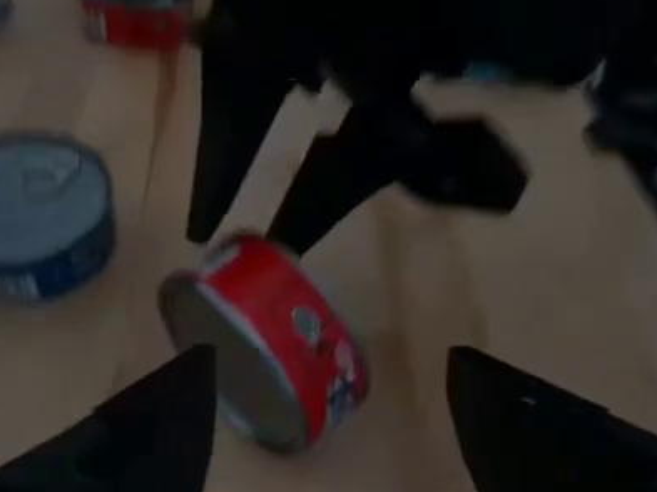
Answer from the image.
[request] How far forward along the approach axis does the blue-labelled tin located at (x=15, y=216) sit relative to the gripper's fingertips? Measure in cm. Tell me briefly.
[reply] Estimated 14.2cm.
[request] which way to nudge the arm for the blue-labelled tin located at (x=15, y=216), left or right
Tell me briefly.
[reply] Easy: left.
